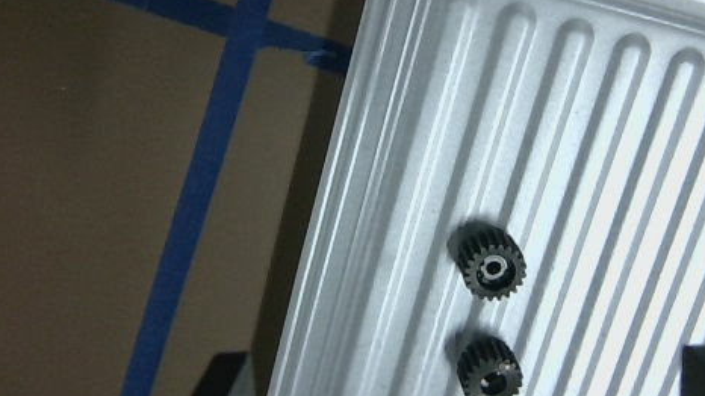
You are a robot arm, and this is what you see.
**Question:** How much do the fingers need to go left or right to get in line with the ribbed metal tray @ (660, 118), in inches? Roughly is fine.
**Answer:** 3in right.

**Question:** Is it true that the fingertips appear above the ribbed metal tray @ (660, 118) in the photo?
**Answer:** No.

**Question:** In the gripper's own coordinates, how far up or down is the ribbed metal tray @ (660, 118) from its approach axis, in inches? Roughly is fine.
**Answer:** 2in up.

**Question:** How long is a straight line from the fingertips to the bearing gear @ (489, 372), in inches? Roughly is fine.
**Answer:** About 3in.

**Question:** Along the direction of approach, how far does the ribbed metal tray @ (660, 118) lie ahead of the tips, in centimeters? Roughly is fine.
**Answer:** About 9cm.

